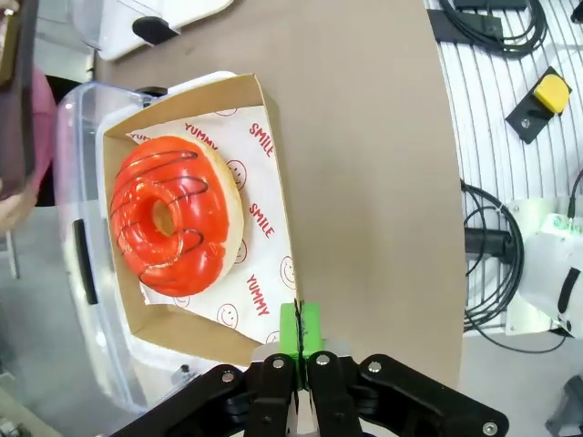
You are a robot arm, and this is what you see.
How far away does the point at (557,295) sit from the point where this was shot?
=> 31.4 centimetres
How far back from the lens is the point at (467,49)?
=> 45.6 centimetres
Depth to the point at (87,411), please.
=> 201.5 centimetres
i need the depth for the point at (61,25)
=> 151.9 centimetres
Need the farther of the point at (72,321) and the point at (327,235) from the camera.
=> the point at (72,321)
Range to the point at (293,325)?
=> 12.6 centimetres
